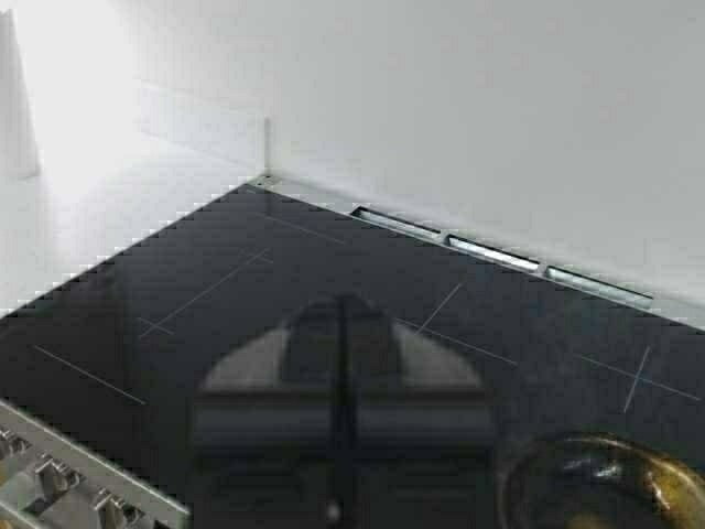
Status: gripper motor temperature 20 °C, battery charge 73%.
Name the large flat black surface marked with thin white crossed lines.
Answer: A stovetop
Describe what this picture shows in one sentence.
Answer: A black stovetop with thin white cooking-zone markings sits against a pale wall, with control knobs at the lower left, a shiny gold-brown round vessel at the lower right, and a blurry dark gripper in the foreground.
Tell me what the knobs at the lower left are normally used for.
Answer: Adjusting the stove's heat
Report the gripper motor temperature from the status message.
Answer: The gripper motor temperature is 20 °C.
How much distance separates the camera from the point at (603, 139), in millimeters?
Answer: The camera is 805 mm from the point at (603, 139).
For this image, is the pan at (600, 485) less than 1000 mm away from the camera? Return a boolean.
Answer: true
